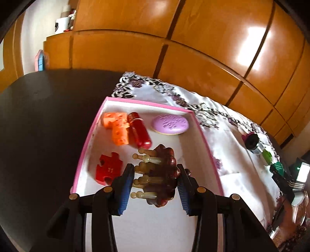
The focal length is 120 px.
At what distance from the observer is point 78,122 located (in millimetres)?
192

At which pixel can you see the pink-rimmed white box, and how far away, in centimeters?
(205,143), 19.7 centimeters

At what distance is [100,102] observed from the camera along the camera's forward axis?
24.4 centimetres

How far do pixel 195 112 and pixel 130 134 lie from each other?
20.6cm

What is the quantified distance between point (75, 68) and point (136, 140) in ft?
1.552

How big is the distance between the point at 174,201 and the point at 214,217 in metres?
0.106

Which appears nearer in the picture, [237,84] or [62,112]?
[62,112]

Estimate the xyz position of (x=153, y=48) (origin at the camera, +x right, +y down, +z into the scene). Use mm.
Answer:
(-1, -314, 344)

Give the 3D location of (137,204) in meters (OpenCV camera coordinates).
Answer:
(-0.020, 0.086, 0.130)

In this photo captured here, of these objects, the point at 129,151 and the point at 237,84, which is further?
the point at 237,84

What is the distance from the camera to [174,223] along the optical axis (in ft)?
0.401

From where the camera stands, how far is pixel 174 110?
0.248 metres

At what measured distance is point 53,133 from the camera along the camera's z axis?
15.9 centimetres

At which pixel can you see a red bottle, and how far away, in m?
[139, 132], 0.182 m

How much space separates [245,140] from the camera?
310 millimetres

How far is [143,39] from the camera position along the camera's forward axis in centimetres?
31.8

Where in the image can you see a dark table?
[42, 124]

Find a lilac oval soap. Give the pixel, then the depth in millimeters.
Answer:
(170, 124), 205 millimeters

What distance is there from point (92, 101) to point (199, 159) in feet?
0.842

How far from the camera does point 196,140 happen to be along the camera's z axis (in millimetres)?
221

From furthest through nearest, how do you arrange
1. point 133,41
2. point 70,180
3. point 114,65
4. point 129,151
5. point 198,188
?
1. point 114,65
2. point 133,41
3. point 129,151
4. point 70,180
5. point 198,188
